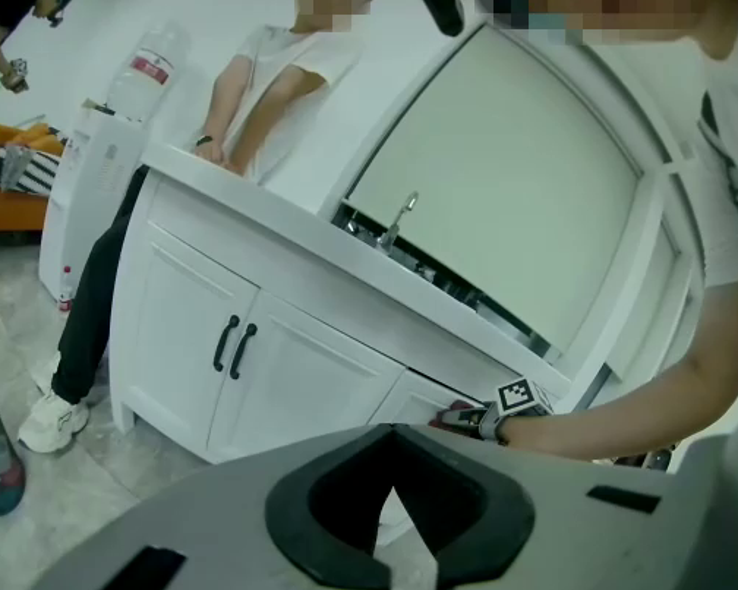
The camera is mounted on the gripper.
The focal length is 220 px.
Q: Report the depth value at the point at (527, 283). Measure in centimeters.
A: The point at (527, 283) sits about 98.3 centimeters away.
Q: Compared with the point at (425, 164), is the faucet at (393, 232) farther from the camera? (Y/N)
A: N
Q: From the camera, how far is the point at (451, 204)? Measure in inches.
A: 36.8 inches, roughly.
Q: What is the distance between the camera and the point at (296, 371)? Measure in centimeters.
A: Somewhere near 37.7 centimeters.
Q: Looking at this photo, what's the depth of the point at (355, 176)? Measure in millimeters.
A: Estimated at 922 millimeters.
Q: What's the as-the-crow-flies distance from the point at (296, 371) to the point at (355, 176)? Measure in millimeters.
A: I'd say 854 millimeters.
